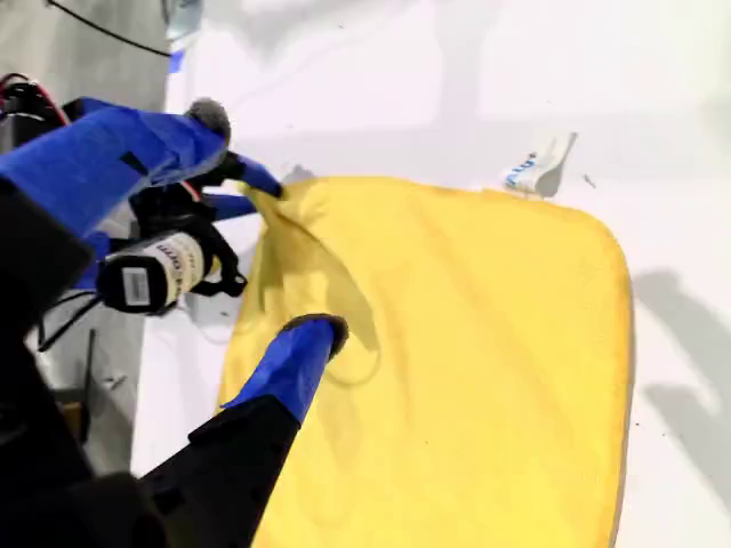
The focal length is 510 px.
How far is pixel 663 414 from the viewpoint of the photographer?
217 millimetres

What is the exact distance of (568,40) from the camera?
0.790ft

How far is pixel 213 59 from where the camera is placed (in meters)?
0.47

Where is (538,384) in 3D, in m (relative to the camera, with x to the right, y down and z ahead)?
(0.082, 0.054, 0.251)

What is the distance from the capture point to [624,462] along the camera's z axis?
0.23m

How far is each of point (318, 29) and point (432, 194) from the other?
0.17 meters

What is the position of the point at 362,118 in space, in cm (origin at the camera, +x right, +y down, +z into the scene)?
(-0.5, -10.2, 33.7)

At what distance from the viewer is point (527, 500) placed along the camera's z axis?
0.25 metres

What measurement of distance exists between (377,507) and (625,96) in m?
0.27

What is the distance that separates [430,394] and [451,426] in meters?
0.02

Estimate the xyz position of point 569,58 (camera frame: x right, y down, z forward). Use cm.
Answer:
(9.2, -10.0, 24.0)

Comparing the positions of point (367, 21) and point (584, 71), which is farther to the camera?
point (367, 21)

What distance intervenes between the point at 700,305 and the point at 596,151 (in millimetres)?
79

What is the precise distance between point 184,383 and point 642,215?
1.530 ft

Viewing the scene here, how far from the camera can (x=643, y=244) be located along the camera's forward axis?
220mm

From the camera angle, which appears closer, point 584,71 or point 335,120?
point 584,71

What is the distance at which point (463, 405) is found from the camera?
0.28 meters

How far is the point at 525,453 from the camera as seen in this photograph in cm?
25.4

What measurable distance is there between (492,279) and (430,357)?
6.4 centimetres

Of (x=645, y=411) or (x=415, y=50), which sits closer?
(x=645, y=411)

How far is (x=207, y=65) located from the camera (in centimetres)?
47.7
